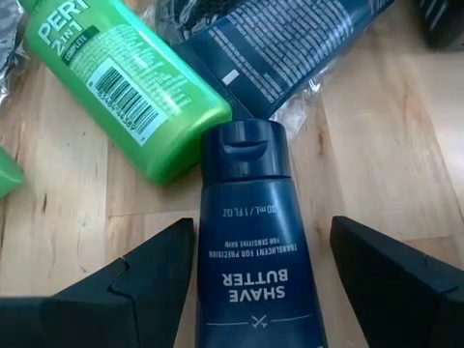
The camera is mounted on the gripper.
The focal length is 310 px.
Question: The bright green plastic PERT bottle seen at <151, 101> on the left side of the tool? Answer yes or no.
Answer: yes

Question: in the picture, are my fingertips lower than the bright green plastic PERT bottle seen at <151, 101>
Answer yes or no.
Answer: Yes.

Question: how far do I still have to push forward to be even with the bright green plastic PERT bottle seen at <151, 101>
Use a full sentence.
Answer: Moving straight along its axis, the tool tip reaches the level of the bright green plastic PERT bottle seen at <151, 101> after 0.007 metres.

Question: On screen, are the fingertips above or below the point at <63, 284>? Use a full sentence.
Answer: The fingertips appear above the point at <63, 284> in the frame.

